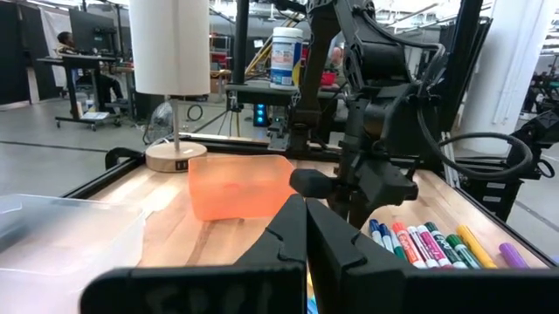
Q1. If an outpainting tool extended the scene outward past the blue marker @ [385, 232], away from the purple highlighter @ [515, 261], which border would grow, left or right?
A1. Left.

Q2. In Hebrew reading order, which of the blue marker @ [385, 232] or the purple highlighter @ [515, 261] would be read first?
A2. The purple highlighter.

